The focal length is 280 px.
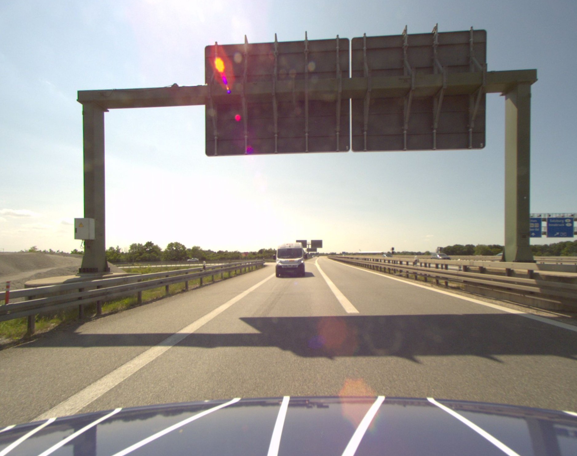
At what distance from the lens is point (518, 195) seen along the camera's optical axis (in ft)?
29.7

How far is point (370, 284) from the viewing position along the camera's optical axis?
1391cm

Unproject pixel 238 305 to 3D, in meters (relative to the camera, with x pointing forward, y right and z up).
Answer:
(9.26, -1.71, -2.65)

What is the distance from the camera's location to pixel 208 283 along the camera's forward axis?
17408 mm

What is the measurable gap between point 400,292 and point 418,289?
5.29 ft

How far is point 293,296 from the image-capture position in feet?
35.2

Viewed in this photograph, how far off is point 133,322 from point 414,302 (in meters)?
8.19

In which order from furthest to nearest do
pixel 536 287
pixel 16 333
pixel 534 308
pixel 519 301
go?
pixel 519 301 → pixel 534 308 → pixel 536 287 → pixel 16 333

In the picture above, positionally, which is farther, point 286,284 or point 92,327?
point 286,284

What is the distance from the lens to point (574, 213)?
59.6 meters

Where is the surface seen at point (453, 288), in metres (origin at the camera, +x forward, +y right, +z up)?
(12.18, 7.26, -2.72)

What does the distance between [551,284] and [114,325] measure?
11.1 metres

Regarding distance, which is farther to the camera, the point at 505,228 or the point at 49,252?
the point at 49,252

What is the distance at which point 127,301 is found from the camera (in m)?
10.3

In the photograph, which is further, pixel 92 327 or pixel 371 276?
pixel 371 276

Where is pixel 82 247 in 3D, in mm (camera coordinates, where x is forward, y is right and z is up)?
(9815, -7286, -730)

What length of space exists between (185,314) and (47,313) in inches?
121

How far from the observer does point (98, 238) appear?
10116 millimetres

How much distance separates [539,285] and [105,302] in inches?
467

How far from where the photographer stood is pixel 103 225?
10.5 meters

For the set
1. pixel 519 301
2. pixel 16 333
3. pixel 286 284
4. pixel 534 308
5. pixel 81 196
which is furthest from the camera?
pixel 286 284

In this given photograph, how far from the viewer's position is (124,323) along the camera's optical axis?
6.93m

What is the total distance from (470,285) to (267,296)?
7755 mm
